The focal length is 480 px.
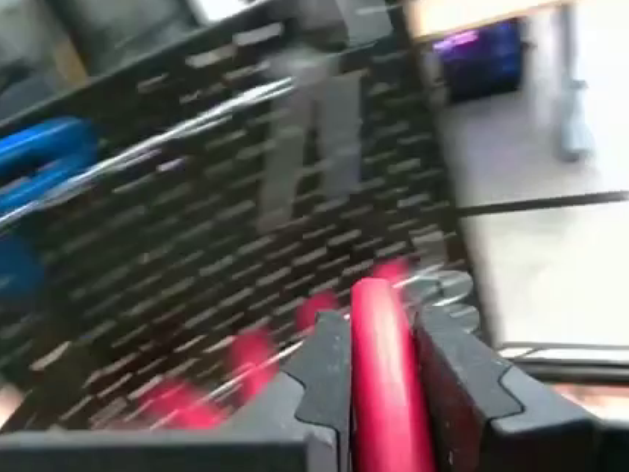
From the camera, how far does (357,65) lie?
0.889 feet

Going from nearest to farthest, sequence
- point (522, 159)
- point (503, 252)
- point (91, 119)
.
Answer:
point (91, 119) → point (503, 252) → point (522, 159)

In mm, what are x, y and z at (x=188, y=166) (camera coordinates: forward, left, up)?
(268, 69, 38)

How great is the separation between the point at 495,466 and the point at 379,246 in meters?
0.26

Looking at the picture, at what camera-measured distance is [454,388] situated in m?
0.07

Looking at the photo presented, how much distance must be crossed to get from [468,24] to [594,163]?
81.8 centimetres

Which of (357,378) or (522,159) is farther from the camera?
(522,159)

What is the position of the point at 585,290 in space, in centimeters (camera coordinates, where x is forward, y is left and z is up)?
(151.5, -89.2, -17.9)

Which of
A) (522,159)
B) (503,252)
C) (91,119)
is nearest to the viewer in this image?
(91,119)

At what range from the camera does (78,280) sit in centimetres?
27.0

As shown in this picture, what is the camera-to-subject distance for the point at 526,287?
5.300 feet

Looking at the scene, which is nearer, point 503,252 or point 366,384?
point 366,384

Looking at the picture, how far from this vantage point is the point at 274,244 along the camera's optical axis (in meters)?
0.29

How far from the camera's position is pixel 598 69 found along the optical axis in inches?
105.23

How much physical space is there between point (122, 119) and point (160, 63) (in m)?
0.04

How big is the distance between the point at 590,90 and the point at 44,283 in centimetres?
290.2

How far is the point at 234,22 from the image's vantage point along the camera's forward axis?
25.6 cm

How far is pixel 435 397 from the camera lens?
0.07 meters

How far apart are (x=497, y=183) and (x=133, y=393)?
213.4 centimetres

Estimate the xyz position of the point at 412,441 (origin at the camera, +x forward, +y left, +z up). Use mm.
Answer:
(74, -16, -33)

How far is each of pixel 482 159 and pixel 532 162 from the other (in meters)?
0.26

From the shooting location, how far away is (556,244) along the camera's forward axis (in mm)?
1728
